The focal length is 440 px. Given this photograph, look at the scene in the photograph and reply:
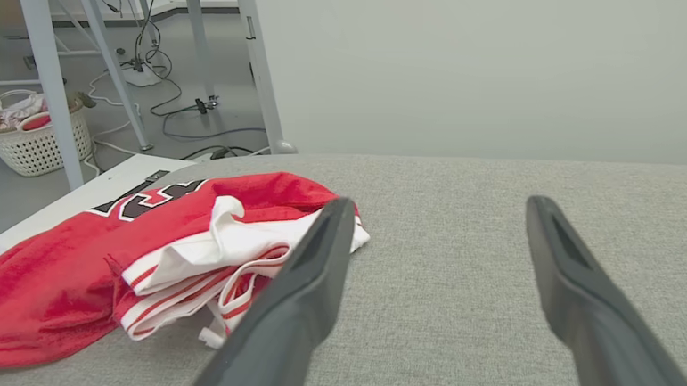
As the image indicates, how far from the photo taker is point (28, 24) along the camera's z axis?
0.94 metres

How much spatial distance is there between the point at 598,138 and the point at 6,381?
0.69m

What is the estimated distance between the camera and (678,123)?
555 millimetres

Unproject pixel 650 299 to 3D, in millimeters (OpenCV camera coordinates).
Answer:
(196, 69, 251)

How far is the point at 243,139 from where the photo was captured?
1.41 meters

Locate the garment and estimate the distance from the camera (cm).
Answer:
[84,266], 31.2 cm

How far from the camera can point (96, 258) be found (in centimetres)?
31.4

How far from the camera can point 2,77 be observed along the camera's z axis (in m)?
2.13

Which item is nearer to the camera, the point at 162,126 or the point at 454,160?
the point at 454,160

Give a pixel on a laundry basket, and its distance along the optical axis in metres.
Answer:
(34, 134), 1.267 metres

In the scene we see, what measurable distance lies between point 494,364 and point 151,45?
7.850ft

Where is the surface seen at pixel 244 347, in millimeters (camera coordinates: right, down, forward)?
(-15, 23, 70)

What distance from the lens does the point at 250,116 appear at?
1.58m

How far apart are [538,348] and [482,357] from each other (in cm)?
3.4

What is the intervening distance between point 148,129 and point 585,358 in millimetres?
1629

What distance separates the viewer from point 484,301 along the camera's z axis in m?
0.27

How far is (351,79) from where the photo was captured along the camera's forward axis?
68.3 cm

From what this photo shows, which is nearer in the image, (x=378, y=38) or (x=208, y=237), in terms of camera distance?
(x=208, y=237)

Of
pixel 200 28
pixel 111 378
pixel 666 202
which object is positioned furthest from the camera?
pixel 200 28
